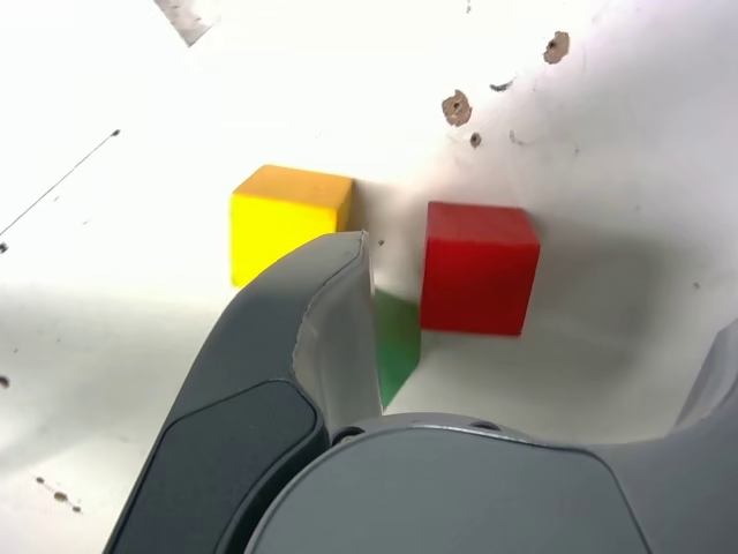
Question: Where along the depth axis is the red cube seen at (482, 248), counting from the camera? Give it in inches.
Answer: 6.1 in

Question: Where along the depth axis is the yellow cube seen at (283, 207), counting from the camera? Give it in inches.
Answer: 6.3 in

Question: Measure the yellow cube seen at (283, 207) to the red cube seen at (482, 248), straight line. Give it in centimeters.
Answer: 7.1 cm

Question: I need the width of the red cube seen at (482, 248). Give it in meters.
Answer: 0.038 m

